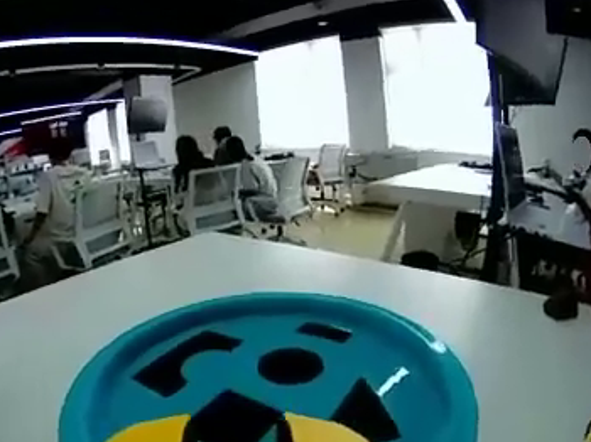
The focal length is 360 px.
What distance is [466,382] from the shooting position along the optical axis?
14.3 cm

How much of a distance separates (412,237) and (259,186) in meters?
1.38

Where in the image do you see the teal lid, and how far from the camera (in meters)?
(238,333), 0.211 meters

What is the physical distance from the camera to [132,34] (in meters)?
3.68

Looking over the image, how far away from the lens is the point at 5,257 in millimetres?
1875

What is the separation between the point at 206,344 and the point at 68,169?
2748 mm

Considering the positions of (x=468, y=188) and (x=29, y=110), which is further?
(x=29, y=110)

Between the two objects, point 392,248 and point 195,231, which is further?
point 195,231

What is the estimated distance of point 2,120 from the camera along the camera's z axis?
14.970 ft

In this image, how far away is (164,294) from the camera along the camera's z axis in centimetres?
72.1

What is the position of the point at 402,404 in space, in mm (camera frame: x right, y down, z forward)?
(53, 81, 144)

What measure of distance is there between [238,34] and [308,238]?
10.829 feet

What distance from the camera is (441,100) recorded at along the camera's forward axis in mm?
4273

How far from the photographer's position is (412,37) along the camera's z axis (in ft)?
14.00

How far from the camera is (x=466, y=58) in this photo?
3921 millimetres

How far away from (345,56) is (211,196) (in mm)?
3425

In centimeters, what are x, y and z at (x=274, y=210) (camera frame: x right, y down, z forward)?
(-18.1, -9.5, 308.7)

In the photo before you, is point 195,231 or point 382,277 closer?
point 382,277
